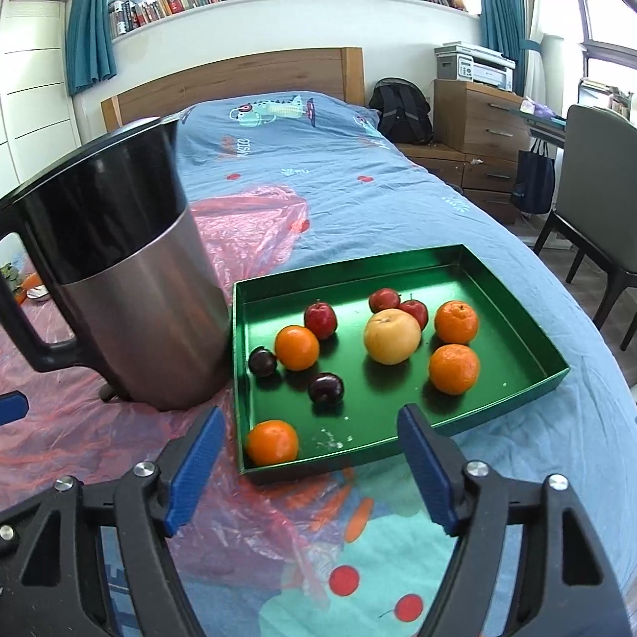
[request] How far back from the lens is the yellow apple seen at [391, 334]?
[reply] I'd say 0.248 metres.
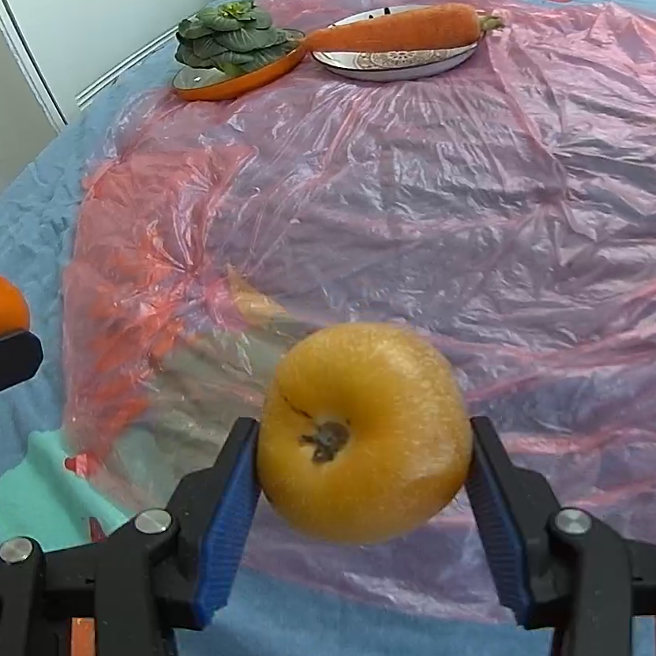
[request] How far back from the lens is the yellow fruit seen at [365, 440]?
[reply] I'd say 0.094 metres.
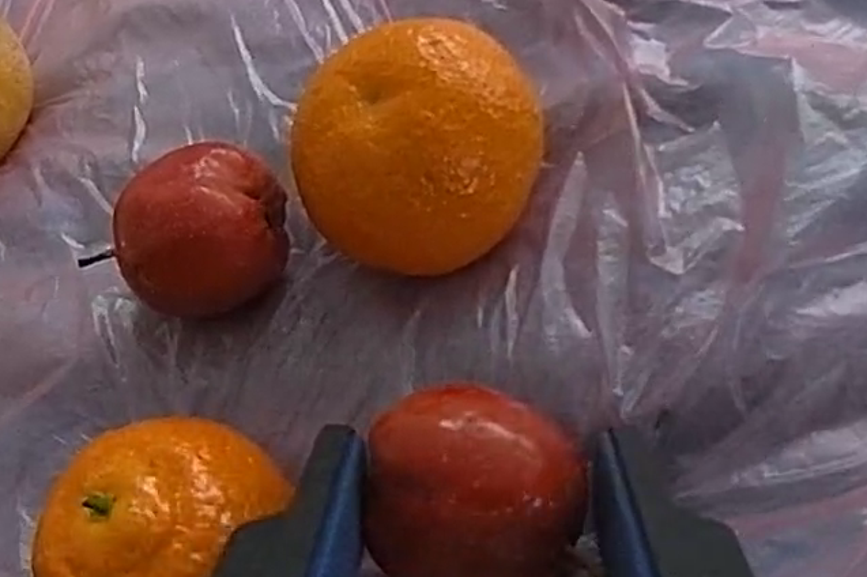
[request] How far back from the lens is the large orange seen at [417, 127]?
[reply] I'd say 0.132 metres.
